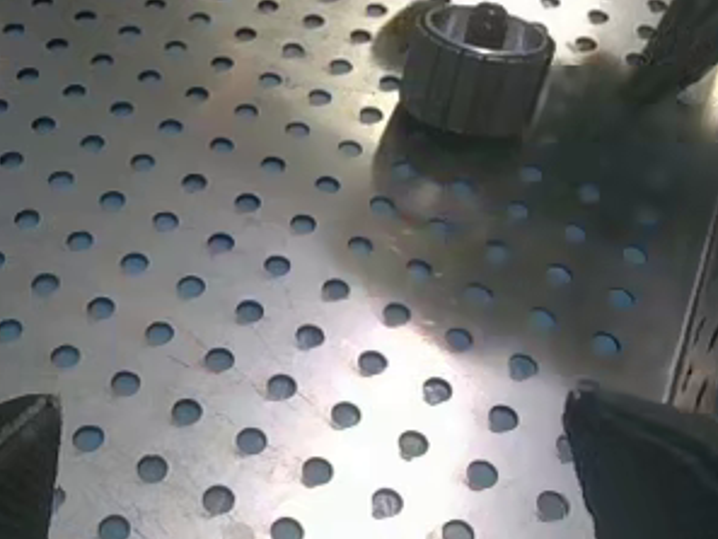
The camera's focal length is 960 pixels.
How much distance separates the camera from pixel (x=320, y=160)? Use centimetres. ~24.6cm
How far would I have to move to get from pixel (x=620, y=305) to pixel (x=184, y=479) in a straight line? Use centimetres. ~10.8cm
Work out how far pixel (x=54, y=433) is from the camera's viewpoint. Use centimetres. ~9.9cm
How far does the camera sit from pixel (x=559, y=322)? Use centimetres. ~22.1cm
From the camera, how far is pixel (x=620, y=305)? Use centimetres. ~22.8cm
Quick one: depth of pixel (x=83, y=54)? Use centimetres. ~26.5cm
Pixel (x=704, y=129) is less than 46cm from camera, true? Yep
